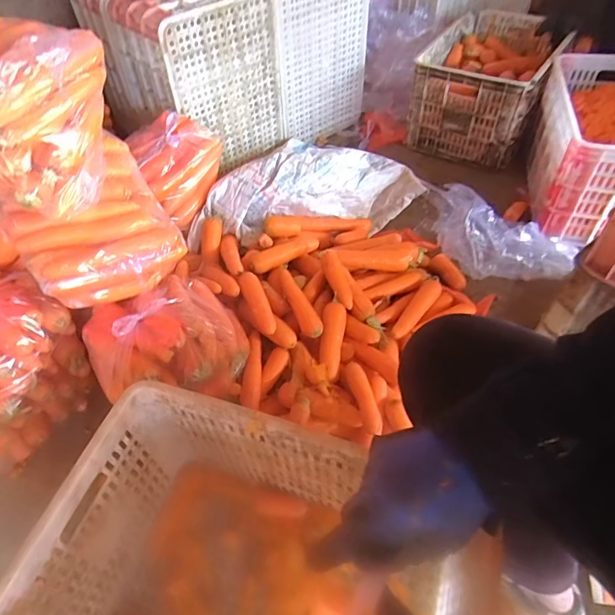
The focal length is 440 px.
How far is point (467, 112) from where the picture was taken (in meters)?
1.444

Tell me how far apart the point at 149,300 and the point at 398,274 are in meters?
0.601

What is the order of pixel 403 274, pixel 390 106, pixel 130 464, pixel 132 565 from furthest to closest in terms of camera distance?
pixel 390 106
pixel 403 274
pixel 132 565
pixel 130 464

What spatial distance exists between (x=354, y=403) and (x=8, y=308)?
65.1cm

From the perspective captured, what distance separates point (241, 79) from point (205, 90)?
129 millimetres

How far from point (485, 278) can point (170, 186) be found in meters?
0.838

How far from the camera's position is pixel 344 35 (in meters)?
1.483

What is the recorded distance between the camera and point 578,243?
4.213 feet

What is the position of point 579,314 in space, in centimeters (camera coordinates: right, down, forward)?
(50.1, 1.1, 85.4)

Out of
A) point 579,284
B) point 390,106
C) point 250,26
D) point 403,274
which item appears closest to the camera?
point 579,284

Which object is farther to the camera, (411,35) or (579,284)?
(411,35)

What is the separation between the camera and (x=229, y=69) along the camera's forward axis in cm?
124.3

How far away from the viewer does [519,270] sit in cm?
115.2

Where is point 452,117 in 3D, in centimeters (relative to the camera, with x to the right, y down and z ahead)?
(48.2, -63.8, 148.6)

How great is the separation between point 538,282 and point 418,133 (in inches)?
29.68

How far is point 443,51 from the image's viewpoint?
62.13 inches

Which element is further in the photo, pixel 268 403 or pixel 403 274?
pixel 403 274

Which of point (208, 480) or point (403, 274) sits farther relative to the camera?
point (403, 274)

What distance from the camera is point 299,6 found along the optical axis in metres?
1.360

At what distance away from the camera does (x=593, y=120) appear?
1.380m

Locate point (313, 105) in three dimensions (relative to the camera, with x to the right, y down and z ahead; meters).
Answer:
(0.018, -0.707, 1.514)

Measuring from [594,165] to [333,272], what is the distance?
0.694m

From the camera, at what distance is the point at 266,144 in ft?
4.802
